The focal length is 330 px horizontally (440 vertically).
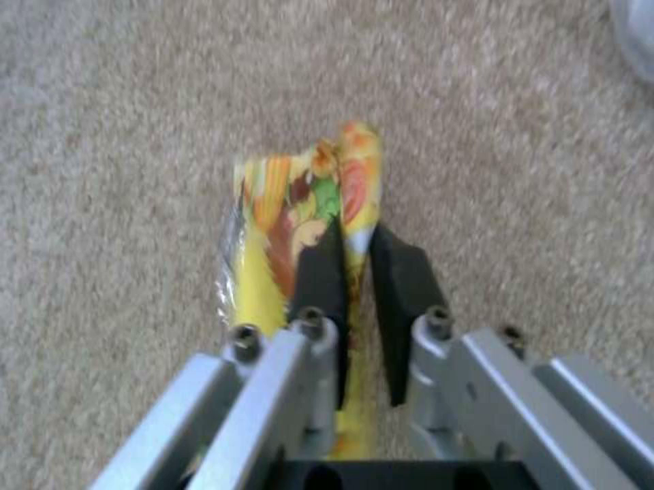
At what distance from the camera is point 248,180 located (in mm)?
136

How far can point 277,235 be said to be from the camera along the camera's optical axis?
0.132 metres

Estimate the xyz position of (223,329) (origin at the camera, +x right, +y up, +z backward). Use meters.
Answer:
(-0.046, -0.028, -0.145)

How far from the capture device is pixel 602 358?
126mm

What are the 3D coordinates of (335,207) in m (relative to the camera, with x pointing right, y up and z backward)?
(0.003, 0.011, -0.128)

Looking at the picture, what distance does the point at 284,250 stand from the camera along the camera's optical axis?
0.130 m

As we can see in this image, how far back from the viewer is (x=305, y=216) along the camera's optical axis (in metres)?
0.129

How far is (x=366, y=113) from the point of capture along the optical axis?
149mm

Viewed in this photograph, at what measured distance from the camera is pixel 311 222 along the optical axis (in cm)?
12.8

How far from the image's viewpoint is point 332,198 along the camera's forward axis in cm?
12.8

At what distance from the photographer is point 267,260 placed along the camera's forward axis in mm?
131

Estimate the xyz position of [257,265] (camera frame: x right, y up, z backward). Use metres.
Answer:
(-0.028, -0.006, -0.131)

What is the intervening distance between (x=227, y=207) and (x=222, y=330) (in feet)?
0.137
